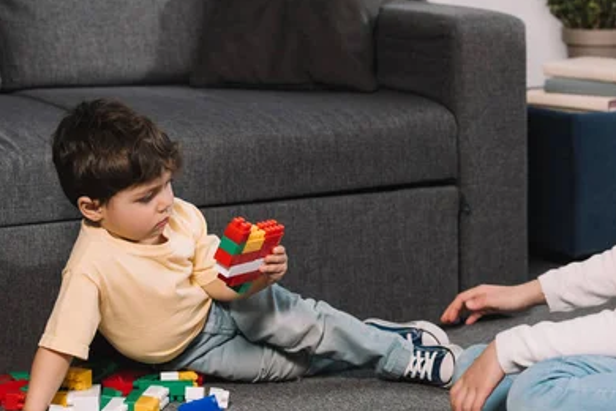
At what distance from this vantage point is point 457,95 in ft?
9.81

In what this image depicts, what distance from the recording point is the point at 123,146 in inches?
91.7

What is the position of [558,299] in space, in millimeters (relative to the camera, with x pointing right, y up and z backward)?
(424, -159, -2375)

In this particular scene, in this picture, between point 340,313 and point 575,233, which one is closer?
point 340,313

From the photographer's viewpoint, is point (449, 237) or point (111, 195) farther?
point (449, 237)

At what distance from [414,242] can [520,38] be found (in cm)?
51

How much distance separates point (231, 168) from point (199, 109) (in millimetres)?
189

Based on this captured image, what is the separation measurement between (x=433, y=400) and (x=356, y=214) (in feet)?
1.68

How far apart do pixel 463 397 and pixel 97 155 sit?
728 millimetres

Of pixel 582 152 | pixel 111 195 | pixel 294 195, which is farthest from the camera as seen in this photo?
pixel 582 152

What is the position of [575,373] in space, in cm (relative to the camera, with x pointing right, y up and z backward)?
(39, -25, -207)

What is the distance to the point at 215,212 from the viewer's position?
271cm

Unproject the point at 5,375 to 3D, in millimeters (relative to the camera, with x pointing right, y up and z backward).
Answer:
(-555, -311, -2584)

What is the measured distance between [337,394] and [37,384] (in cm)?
54

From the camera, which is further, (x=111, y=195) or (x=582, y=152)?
(x=582, y=152)

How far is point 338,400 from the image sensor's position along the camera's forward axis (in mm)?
2495

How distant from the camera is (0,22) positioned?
3.15 metres

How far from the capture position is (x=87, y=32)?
10.5 ft

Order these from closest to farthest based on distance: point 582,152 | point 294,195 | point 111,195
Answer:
point 111,195 → point 294,195 → point 582,152

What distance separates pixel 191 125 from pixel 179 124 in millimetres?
25

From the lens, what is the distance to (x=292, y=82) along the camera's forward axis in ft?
10.4

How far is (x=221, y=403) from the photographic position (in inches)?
96.3

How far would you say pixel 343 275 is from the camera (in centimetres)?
289
